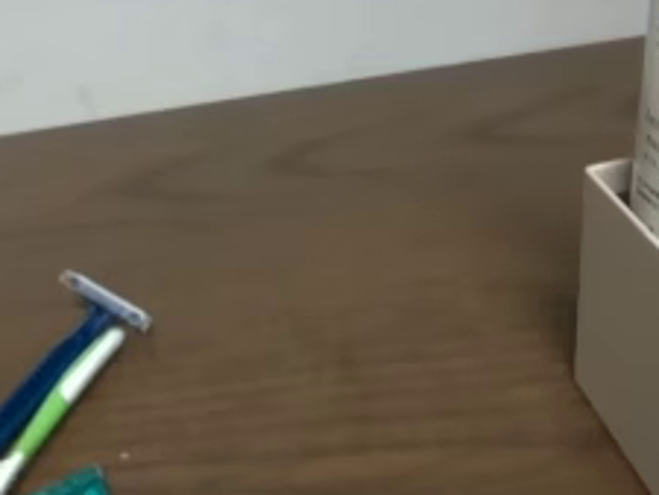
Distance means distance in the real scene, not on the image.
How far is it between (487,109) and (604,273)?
0.272m

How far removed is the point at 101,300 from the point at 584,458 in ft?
0.687

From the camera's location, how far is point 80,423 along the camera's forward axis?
372 millimetres

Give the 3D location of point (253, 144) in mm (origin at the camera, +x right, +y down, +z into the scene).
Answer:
(-45, -61, 564)

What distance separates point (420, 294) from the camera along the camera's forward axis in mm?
422

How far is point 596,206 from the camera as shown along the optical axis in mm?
312

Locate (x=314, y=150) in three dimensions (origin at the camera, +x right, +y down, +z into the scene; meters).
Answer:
(-0.009, -0.056, 0.549)

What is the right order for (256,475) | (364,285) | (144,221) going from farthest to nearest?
(144,221) → (364,285) → (256,475)

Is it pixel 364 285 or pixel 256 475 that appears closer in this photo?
pixel 256 475

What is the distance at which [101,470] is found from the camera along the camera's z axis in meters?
0.336

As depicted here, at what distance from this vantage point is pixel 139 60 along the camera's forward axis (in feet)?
1.956

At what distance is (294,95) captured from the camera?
2.023 ft

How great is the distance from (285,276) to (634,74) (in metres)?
0.284

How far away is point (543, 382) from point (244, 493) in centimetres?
12.2

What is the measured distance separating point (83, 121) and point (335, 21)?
6.86 inches

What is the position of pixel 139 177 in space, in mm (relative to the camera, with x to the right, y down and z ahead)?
(-109, -40, 541)

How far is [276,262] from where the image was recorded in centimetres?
45.4

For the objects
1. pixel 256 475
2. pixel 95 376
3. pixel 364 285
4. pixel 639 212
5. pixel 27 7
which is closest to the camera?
pixel 639 212

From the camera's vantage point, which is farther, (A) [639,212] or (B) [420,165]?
(B) [420,165]

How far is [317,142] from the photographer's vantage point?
556 mm

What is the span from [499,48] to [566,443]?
1.168 ft

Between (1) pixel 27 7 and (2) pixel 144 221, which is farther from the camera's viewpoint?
(1) pixel 27 7

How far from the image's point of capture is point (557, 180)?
1.617 feet
